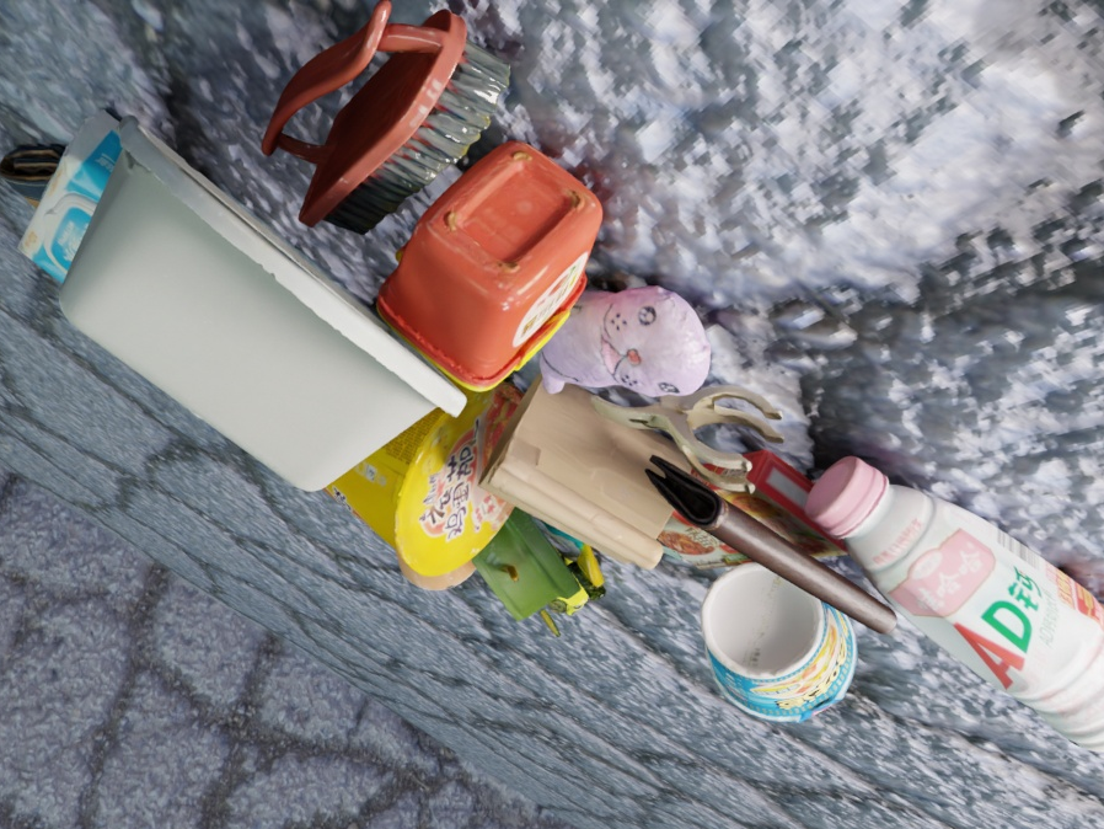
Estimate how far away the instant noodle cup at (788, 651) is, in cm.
70.6
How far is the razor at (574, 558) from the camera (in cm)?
90.8
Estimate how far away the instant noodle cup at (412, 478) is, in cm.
75.8
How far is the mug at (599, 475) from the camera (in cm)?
66.4
